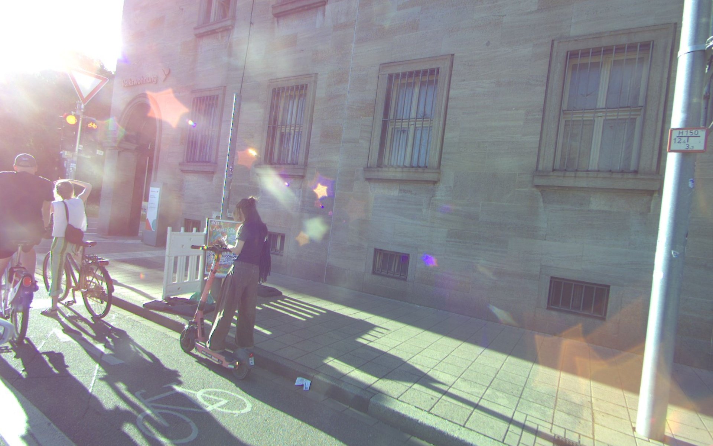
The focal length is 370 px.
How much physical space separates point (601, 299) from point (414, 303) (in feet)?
10.2

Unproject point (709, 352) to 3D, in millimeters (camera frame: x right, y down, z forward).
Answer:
(4782, 1555, 4983)

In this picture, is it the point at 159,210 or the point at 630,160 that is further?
the point at 159,210

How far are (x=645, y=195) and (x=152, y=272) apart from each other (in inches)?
363

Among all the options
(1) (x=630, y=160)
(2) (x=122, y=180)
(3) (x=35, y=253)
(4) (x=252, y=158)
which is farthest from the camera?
(2) (x=122, y=180)

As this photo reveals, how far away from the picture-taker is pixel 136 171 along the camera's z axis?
14.4 meters

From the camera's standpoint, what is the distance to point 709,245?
16.4 ft

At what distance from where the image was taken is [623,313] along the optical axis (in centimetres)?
552

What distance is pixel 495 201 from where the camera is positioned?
6.55 meters

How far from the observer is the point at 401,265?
7661mm

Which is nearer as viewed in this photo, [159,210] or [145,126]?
[159,210]

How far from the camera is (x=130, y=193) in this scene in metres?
14.1

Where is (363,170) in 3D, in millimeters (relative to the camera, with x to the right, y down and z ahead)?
(124, -1306, 7891)

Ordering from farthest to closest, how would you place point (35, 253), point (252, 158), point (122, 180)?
point (122, 180)
point (252, 158)
point (35, 253)

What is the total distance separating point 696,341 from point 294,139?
27.1 ft

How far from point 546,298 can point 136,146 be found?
1461cm

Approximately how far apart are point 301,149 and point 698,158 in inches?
288

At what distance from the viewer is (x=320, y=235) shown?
851 cm

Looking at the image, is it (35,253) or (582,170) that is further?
(582,170)

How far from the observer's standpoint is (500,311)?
252 inches

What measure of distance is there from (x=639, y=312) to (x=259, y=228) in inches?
219

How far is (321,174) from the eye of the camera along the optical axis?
8.60m

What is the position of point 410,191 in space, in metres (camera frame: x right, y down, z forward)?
(1.06, -0.81, 7.42)
